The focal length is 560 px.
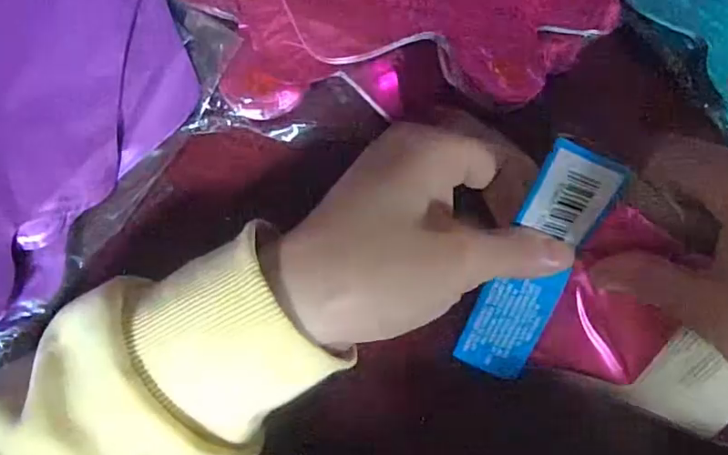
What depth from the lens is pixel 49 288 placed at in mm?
231

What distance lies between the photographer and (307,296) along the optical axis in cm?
16.2

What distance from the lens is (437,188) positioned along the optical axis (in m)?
0.18

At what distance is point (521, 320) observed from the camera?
0.22 meters

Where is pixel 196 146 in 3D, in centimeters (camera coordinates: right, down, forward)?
(-7.7, -3.8, 24.8)

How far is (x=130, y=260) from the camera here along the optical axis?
244 mm

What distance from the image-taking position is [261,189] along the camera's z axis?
255 millimetres

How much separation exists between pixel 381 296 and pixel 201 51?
0.15 meters

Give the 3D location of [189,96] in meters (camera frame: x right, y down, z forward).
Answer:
(-0.080, -0.061, 0.241)

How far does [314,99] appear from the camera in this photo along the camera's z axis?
0.26m

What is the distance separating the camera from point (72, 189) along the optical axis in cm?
23.0

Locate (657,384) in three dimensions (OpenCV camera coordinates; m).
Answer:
(0.133, 0.069, 0.222)

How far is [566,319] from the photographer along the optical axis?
215 millimetres
